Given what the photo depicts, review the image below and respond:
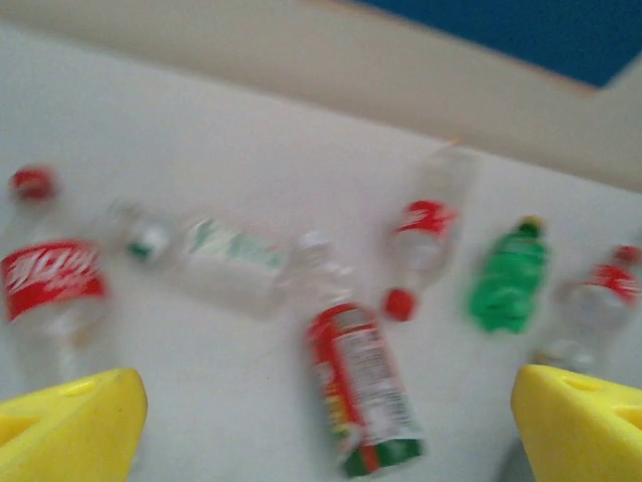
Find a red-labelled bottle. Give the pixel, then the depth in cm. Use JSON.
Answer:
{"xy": [363, 400], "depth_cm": 28.0}

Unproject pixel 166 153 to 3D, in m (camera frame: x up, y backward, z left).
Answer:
(0.090, -0.406, 0.161)

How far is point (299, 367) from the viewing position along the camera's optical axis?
34.1 centimetres

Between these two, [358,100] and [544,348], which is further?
[358,100]

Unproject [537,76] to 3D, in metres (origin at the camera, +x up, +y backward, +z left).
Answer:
(0.209, -0.501, -0.276)

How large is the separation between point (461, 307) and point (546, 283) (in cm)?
14.2

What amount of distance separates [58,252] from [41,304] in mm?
38

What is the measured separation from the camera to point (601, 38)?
456 millimetres

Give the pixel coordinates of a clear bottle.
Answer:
(227, 263)

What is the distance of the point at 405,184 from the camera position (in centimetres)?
49.5

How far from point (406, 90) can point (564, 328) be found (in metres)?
0.35

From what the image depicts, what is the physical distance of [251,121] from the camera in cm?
46.6

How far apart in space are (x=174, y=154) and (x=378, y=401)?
12.19 inches

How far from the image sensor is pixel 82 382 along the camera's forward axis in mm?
84

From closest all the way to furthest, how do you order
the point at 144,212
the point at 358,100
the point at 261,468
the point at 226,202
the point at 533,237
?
the point at 261,468, the point at 144,212, the point at 226,202, the point at 533,237, the point at 358,100

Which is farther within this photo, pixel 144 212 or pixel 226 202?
pixel 226 202

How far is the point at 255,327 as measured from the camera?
0.35m

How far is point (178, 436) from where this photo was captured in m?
0.29

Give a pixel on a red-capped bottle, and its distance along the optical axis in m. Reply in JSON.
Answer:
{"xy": [55, 281], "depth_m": 0.257}

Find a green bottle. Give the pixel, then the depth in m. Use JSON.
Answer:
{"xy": [510, 279], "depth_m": 0.400}

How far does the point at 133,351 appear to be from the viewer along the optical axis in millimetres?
306
